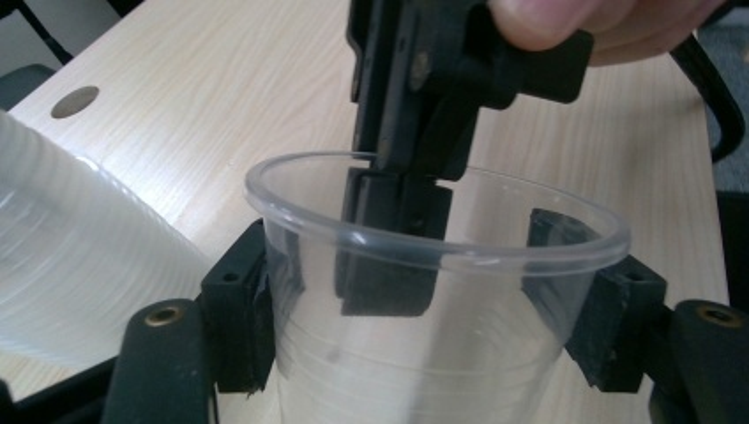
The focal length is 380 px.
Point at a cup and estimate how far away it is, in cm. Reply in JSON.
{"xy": [446, 366], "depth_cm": 6.5}
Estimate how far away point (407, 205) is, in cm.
10.0
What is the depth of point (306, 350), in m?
0.072
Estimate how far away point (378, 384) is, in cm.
6.7
